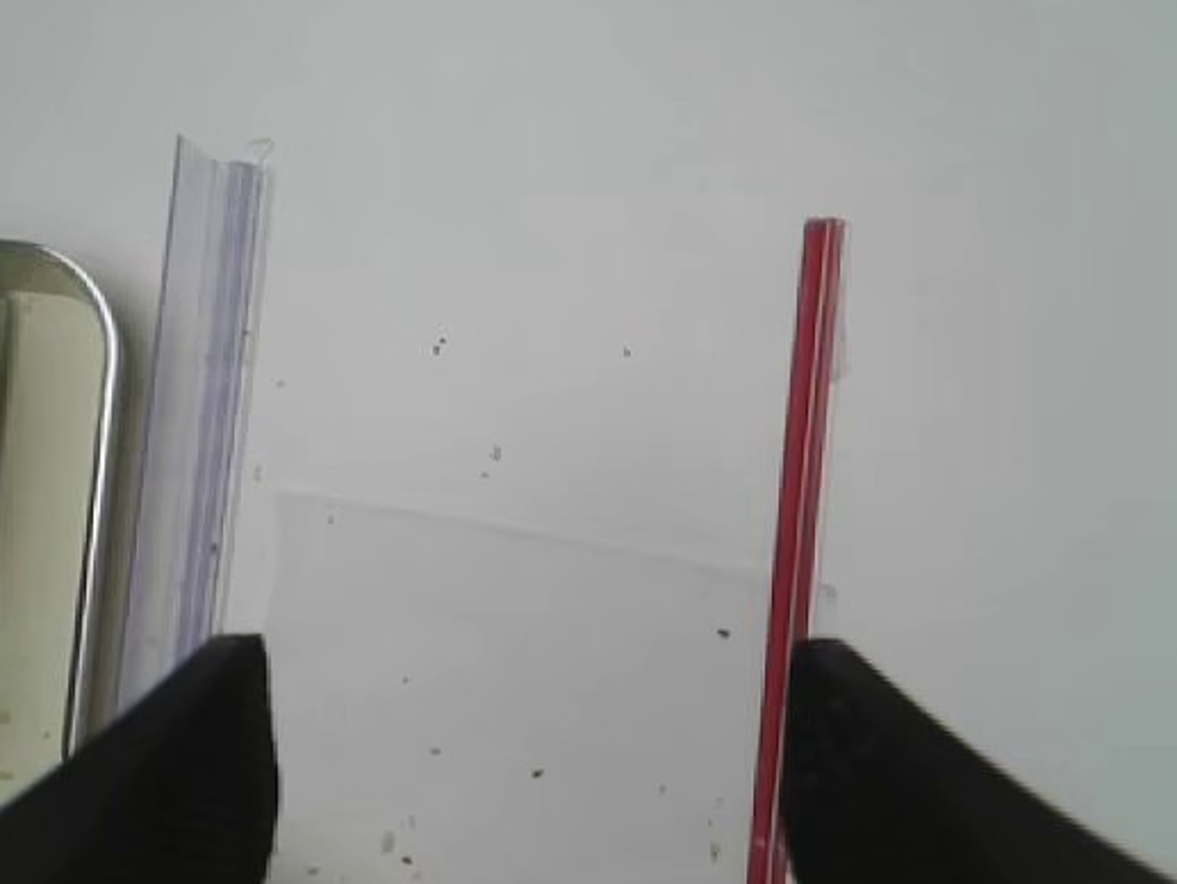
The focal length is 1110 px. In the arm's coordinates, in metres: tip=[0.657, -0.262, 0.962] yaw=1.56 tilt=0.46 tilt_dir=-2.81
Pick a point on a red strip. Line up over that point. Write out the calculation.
Red strip: pixel (807, 422)
Going straight down, the gripper lands at: (634, 570)
Error right in the image ≈ 0.047 m
Error up in the image ≈ 0.042 m
Image right, in the arm's axes = (cos(yaw), sin(yaw)) = (cos(1.56), sin(1.56)) = (0.011, 1.000)
Image up, in the arm's axes = (-sin(yaw), cos(yaw)) = (-1.000, 0.011)
Move = error right × image right + error up × image up = 0.047 × (0.011, 1.000) + 0.042 × (-1.000, 0.011) = (-0.041, 0.047) m
Target = tip + move = (0.657, -0.262) + (-0.041, 0.047) = (0.616, -0.215) m
Distance to move = √((-0.041)² + 0.047²) = 0.062 m
Already lined up (within 0.02 m)? 0.062 ≥ 0.02, so no
